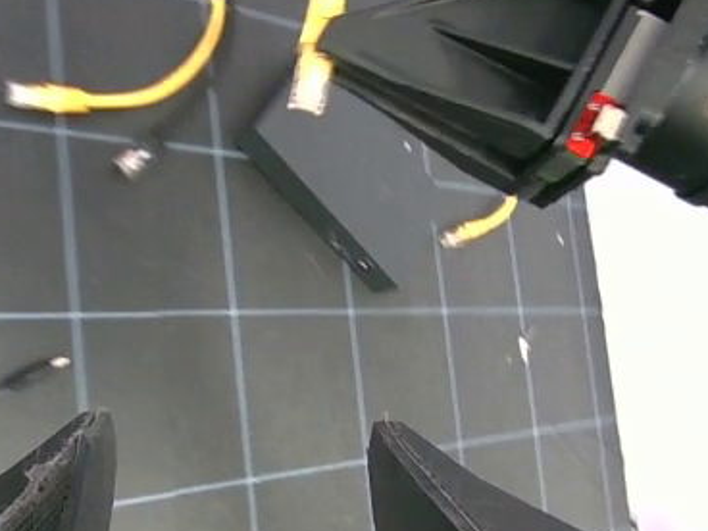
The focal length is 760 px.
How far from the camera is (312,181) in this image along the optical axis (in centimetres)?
52.3

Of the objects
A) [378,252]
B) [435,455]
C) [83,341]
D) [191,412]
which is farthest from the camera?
[378,252]

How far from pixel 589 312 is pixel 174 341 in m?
0.475

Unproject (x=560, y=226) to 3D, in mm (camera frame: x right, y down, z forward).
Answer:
(199, -36, 776)

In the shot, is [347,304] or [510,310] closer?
[347,304]

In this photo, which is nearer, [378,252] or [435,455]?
[435,455]

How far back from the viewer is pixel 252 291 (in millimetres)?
500

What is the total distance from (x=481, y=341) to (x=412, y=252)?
124 mm

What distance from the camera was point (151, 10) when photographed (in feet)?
1.615

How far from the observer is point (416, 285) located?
613mm

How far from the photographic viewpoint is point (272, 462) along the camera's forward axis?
1.580ft

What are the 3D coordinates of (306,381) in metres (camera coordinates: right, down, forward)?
(-0.033, 0.080, 0.515)

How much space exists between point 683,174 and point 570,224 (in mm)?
535

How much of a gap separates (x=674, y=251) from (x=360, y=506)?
1.494 ft

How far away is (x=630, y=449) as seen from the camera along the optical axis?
0.780 m

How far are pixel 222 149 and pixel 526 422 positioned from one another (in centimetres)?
36.2

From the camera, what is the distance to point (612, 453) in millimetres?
761

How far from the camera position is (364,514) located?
526mm

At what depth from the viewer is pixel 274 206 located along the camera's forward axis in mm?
529

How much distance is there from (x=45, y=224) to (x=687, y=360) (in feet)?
2.109

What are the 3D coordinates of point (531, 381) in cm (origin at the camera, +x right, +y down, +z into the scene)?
(15.8, 10.5, 69.3)

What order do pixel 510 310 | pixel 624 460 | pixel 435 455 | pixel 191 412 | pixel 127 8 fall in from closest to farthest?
1. pixel 435 455
2. pixel 191 412
3. pixel 127 8
4. pixel 510 310
5. pixel 624 460

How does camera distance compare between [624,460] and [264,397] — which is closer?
[264,397]
